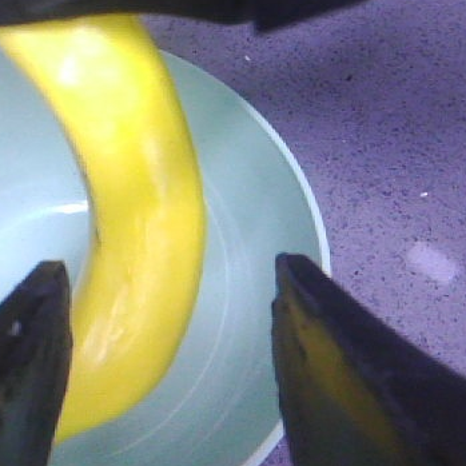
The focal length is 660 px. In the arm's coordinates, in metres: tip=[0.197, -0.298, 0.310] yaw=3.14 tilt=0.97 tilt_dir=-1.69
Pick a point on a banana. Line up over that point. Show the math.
Banana: pixel (138, 216)
Where the gripper would land: (114, 424)
Error right in the picture ≈ -0.001 m
Error up in the picture ≈ 0.042 m
Picture right, in the arm's axes = (cos(yaw), sin(yaw)) = (cos(3.14), sin(3.14)) = (-1.000, 0.002)
Picture up, in the arm's axes = (-sin(yaw), cos(yaw)) = (-0.002, -1.000)
Move = error right × picture right + error up × picture up = -0.001 × (-1.000, 0.002) + 0.042 × (-0.002, -1.000) = (0.001, -0.042) m
New position = tip + move = (0.197, -0.298) + (0.001, -0.042) = (0.198, -0.340) m
Length of the move = √(0.001² + (-0.042)²) = 0.042 m
Already lined up (within 0.02 m)? 0.042 ≥ 0.02, so no
